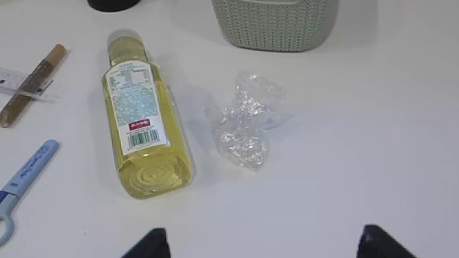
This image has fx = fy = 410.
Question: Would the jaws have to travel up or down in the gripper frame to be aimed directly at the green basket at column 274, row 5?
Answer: Up.

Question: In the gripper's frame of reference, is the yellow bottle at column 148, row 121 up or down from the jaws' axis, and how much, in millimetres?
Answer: Down: 52 millimetres.

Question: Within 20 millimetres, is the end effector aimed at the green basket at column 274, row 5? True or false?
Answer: False.

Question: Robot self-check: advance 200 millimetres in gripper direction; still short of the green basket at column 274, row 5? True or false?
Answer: True.

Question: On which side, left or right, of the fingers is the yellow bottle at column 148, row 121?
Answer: Left.

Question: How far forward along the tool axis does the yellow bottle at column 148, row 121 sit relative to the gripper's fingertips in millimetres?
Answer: 244 millimetres.

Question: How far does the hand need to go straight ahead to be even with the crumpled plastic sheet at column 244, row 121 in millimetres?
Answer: 314 millimetres.

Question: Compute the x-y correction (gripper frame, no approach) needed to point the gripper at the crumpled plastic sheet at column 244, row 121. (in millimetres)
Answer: Left: 12 millimetres / down: 78 millimetres.

